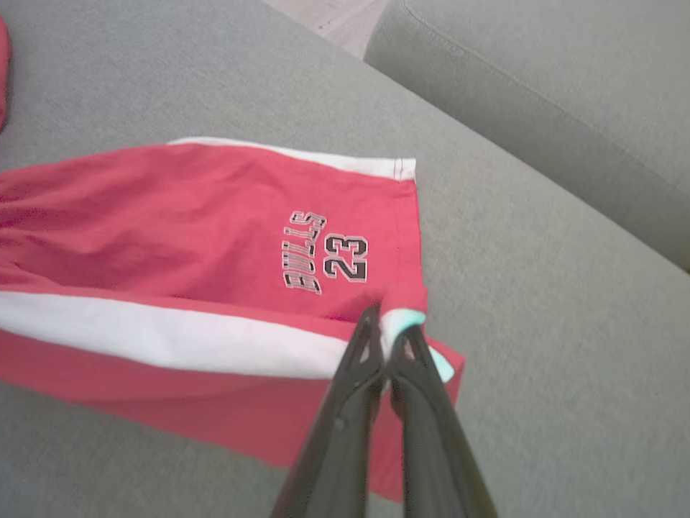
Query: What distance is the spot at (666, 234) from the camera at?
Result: 40.6 cm.
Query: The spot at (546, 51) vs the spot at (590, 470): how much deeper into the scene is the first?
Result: 21.8 cm.
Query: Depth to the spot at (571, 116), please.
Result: 41.2 cm.
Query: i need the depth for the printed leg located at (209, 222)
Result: 25.3 cm.
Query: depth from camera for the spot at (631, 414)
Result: 22.6 cm.
